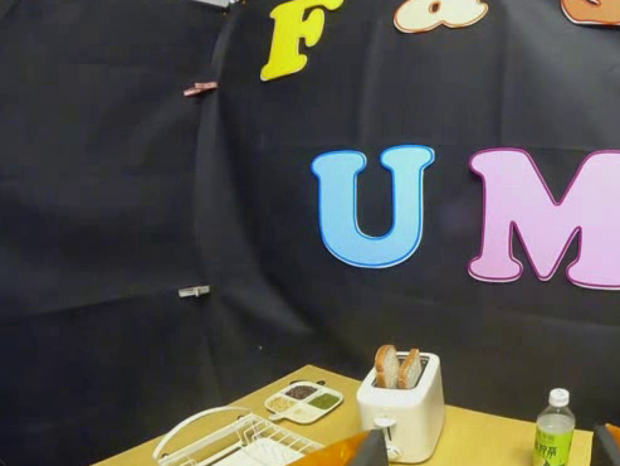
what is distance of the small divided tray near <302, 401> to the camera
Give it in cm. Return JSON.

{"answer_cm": 85}

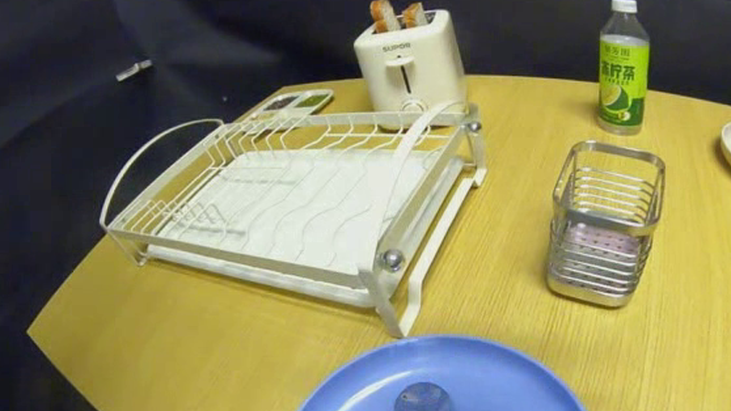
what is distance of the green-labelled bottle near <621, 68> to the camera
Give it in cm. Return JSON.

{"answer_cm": 41}

